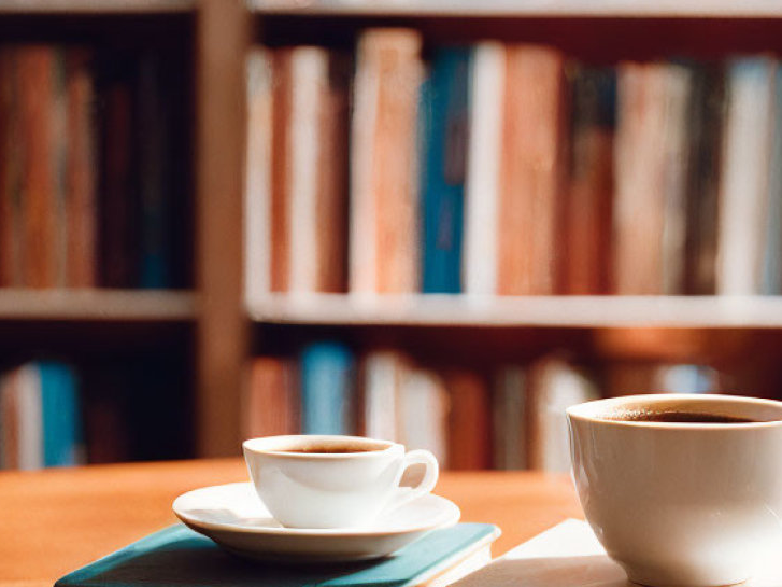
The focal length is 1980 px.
Input: How far does the camera sit from the red book on shelf @ column 384, row 163 (m)?
Output: 1.95 m
Input: Does the camera see the white saucer from a shorter distance than pixel column 726, row 266?
Output: yes
Input: i need the depth for the white coffee cup @ column 705, row 484
[m]
Output: 0.83 m
